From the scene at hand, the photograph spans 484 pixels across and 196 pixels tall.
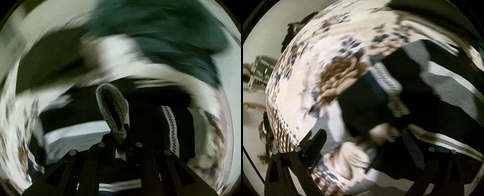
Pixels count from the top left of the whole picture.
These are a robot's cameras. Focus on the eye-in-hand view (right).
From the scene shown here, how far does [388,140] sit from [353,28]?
1.082 feet

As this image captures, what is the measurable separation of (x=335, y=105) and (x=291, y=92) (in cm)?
20.4

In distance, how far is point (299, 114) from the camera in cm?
21.2

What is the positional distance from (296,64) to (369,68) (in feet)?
0.989

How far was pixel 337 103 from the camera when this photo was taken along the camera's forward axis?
178 mm

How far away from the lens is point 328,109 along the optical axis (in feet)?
0.611

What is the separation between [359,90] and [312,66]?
18.6cm

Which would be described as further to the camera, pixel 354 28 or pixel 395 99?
pixel 354 28

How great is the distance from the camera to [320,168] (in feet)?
0.555

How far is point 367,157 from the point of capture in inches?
5.82

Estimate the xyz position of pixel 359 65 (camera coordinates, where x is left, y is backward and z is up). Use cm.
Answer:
(0.8, -19.3, 8.5)

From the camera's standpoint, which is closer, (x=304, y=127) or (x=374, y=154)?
(x=374, y=154)

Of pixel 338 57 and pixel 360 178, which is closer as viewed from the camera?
pixel 360 178

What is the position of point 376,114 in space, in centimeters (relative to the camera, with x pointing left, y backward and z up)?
(-2.2, -15.4, -1.9)

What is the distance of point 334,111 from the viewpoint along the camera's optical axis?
17.7cm

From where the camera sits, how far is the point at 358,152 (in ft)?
0.505

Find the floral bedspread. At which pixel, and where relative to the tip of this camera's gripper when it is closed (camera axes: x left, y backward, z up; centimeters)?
[327,49], offset (11.0, -10.5, 19.9)

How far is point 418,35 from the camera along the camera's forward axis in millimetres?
174

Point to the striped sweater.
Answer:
[450,89]
